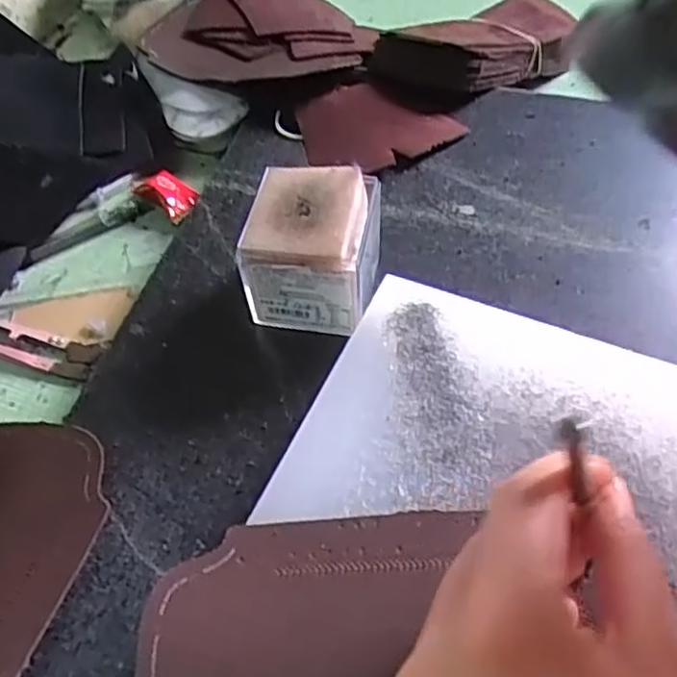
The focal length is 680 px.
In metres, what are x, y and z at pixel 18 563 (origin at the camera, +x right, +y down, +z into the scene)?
(-0.125, 0.088, 0.266)

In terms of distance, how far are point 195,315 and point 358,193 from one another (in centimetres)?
10.3

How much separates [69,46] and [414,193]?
332 millimetres

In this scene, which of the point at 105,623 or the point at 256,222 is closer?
the point at 105,623

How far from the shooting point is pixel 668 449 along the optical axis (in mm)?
253

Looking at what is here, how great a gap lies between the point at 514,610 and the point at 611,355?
0.159m

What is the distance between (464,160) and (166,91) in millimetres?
198

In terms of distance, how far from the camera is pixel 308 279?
0.298 m

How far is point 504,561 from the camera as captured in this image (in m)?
0.155

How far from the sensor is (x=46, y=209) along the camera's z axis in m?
0.410

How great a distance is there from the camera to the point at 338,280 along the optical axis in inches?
11.62

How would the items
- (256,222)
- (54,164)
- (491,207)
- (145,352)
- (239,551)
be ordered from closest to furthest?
(239,551) < (256,222) < (145,352) < (491,207) < (54,164)

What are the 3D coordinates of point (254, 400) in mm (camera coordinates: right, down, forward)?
(-38, 28, 309)

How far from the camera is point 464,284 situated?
1.131 feet

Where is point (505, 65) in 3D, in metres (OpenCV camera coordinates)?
(0.104, -0.169, 0.422)

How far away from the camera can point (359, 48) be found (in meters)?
0.448

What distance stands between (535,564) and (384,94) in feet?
1.136

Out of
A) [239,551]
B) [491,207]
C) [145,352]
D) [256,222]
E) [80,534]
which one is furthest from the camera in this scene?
[491,207]

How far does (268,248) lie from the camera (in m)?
0.290

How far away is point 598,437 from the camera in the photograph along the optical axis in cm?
25.7

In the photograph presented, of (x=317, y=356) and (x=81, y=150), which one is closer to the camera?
(x=317, y=356)

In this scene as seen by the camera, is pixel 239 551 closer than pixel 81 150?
Yes

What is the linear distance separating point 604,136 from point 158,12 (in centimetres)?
32.1
